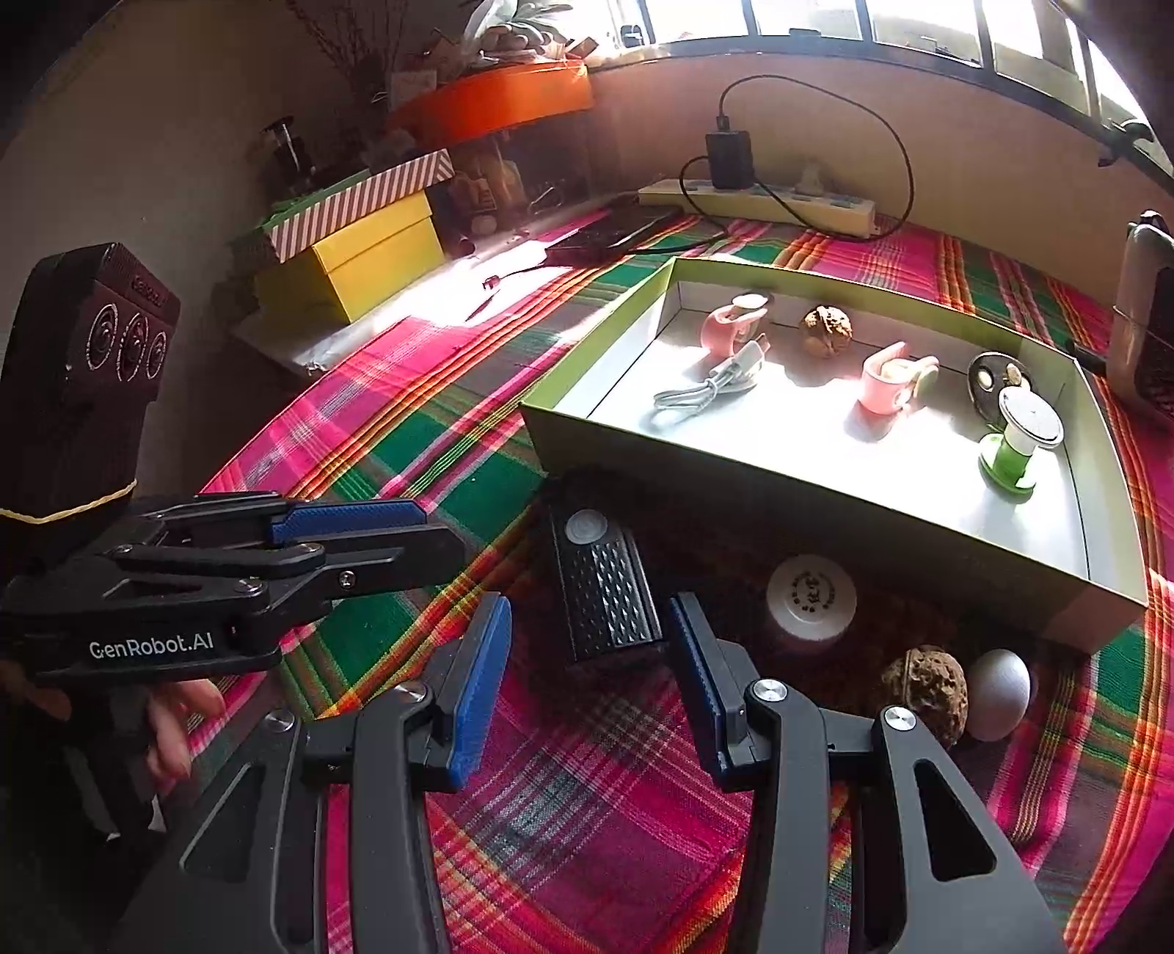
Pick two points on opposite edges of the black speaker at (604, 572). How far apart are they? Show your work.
Real size ~ 2.3 cm
Opposite edges: (559, 581), (641, 565)
Size in the image = sqrt((641 - 559)**2 + (581 - 565)**2) = 84 px
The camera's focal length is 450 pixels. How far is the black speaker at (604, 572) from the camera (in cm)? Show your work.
Depth = focal length * real size / size in the image = 450 * 2.3 / 84 = 12.3 cm
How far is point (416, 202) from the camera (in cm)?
39.5
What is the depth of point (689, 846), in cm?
8.8
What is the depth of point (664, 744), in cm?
10.9
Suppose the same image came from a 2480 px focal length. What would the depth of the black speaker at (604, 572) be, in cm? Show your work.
Depth = focal length * real size / size in the image = 2480 * 2.3 / 84 = 67.9 cm
